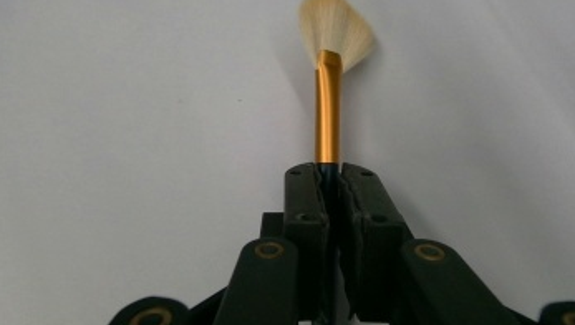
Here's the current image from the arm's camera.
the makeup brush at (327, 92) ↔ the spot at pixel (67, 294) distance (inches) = 4.2
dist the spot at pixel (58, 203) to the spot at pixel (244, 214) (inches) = 2.6
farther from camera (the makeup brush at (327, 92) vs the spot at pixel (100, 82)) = spot at pixel (100, 82)
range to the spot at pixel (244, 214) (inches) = 4.7
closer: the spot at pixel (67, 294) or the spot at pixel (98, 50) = spot at pixel (67, 294)
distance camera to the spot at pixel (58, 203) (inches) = 5.0
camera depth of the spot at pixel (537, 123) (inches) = 4.6
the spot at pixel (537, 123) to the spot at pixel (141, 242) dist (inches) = 5.4
